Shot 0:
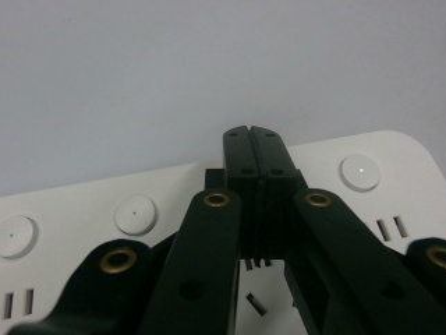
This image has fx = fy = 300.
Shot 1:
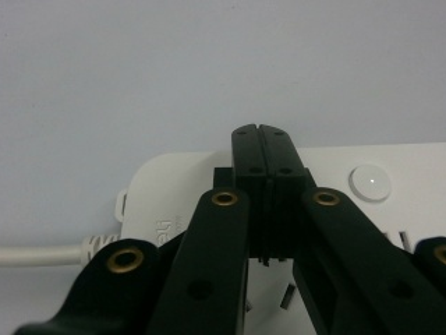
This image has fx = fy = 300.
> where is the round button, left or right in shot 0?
right
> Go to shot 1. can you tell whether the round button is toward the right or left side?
right
